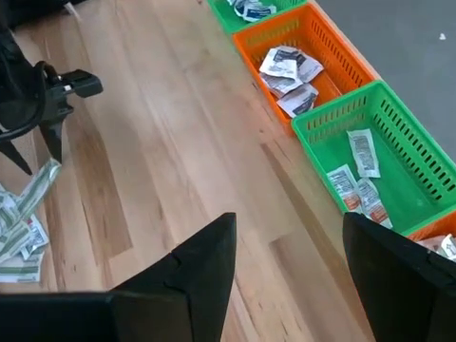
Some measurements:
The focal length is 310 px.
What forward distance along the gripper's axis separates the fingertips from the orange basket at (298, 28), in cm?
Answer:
about 35.7 cm
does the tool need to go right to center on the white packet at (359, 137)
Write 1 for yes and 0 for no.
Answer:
1
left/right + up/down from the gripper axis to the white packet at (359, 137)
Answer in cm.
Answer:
right 9.9 cm; down 3.3 cm
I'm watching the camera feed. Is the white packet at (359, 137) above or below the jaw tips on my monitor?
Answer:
above
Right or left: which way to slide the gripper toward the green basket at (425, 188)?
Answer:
right
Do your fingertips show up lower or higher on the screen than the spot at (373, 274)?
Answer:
higher
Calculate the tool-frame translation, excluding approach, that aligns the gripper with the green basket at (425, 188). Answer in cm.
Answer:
right 15.6 cm; down 7.4 cm
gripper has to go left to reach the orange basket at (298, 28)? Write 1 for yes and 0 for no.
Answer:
0
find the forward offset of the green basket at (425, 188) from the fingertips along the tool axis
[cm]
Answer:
about 19.9 cm
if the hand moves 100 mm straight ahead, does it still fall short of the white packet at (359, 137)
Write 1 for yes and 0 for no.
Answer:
1
